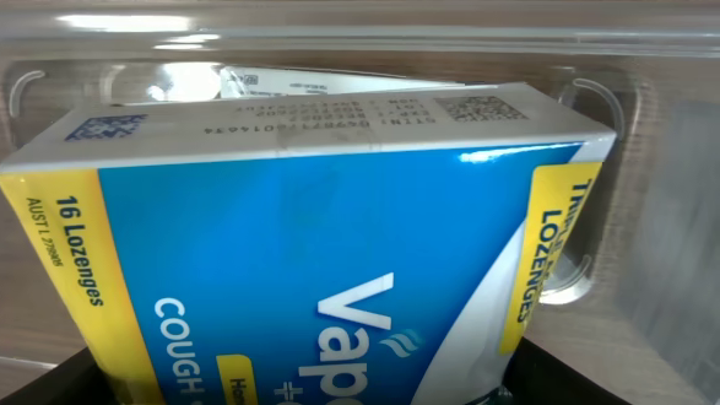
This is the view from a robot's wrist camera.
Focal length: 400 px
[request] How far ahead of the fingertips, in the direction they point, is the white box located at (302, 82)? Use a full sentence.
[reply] Along where the gripper points, the separation between its tips and the white box located at (302, 82) is 10.4 centimeters.
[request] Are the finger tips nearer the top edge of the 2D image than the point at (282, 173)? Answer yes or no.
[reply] No.
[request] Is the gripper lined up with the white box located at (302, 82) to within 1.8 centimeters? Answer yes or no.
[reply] no
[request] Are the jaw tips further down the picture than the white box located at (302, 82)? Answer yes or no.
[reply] Yes.
